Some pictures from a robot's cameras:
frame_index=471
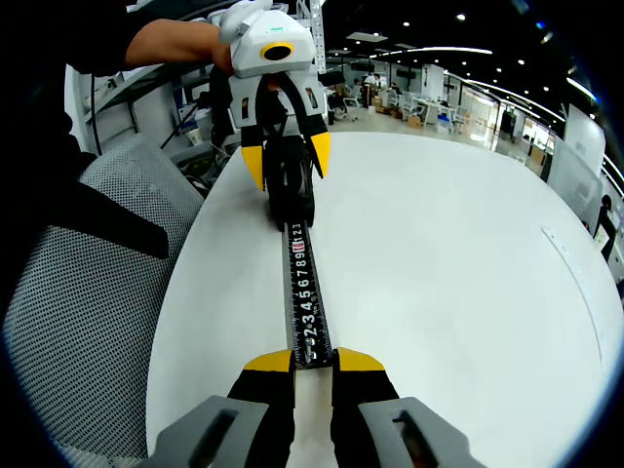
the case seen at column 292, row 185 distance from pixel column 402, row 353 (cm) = 17.4
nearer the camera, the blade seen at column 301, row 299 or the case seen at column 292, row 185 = blade
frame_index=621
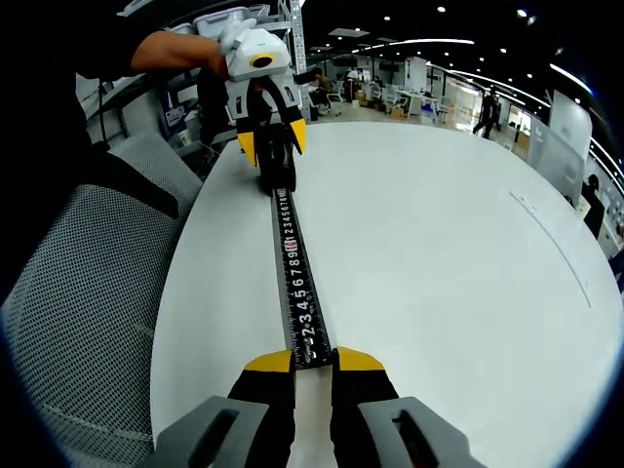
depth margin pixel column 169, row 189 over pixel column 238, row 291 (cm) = 9.2
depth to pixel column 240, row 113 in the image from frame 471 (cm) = 17.0
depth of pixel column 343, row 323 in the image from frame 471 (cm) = 14.3
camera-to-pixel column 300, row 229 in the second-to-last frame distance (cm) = 20.1
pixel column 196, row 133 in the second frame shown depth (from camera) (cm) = 92.8
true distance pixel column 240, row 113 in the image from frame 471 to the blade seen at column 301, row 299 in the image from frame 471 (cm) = 19.0
